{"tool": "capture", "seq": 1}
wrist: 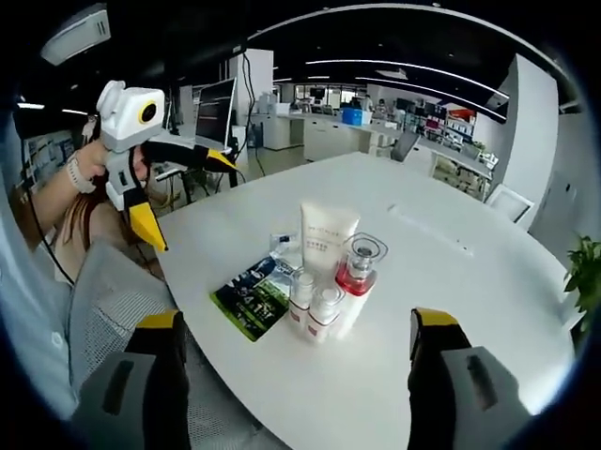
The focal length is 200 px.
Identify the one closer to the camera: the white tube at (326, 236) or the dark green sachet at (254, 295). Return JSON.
{"answer": "white tube"}
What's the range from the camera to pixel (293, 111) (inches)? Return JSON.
{"answer_in": 143.1}
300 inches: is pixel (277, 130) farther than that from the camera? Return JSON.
{"answer": false}
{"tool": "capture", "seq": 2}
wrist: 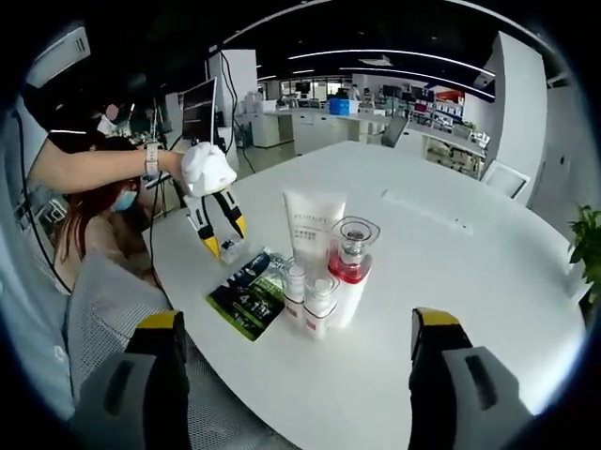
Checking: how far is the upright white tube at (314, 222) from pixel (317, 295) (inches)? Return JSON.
{"answer_in": 2.7}
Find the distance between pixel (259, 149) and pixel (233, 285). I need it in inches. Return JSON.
{"answer_in": 143.0}
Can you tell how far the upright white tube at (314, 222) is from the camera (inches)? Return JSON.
{"answer_in": 7.4}
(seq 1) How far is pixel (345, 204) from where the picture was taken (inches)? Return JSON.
{"answer_in": 22.3}
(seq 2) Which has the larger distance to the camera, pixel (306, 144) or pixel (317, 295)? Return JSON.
{"answer": "pixel (306, 144)"}
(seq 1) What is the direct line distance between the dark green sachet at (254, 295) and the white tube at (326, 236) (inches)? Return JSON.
{"answer_in": 7.0}
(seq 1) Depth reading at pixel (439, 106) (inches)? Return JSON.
{"answer_in": 122.0}
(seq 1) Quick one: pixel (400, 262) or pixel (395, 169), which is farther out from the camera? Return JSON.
{"answer": "pixel (395, 169)"}
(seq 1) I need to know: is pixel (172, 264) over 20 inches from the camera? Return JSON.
{"answer": false}
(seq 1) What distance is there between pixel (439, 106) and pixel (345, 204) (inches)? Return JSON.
{"answer_in": 191.5}
